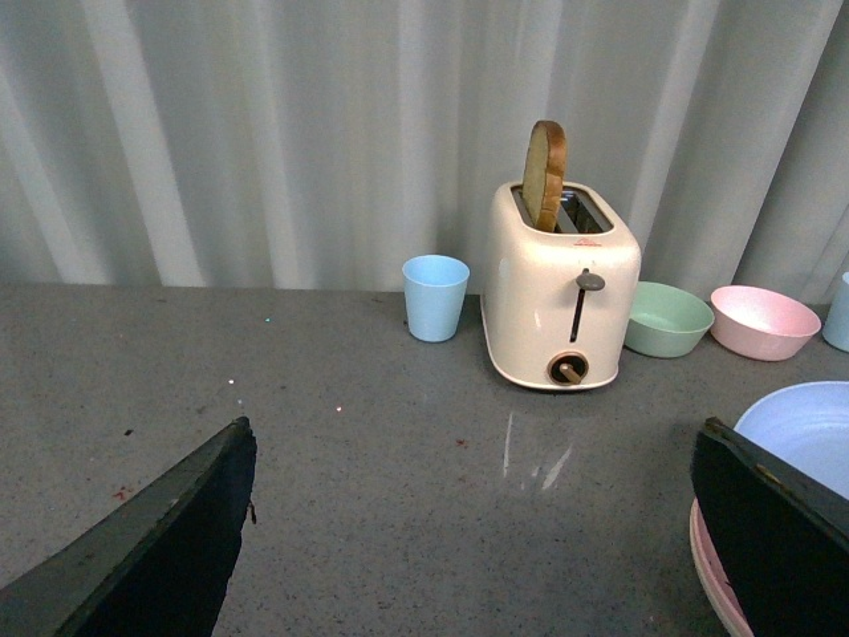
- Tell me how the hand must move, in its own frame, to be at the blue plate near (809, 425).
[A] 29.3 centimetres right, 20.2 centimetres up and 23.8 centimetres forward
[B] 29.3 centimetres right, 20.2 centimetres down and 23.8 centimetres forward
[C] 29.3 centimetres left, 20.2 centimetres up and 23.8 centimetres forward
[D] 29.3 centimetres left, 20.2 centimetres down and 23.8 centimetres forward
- [B] 29.3 centimetres right, 20.2 centimetres down and 23.8 centimetres forward
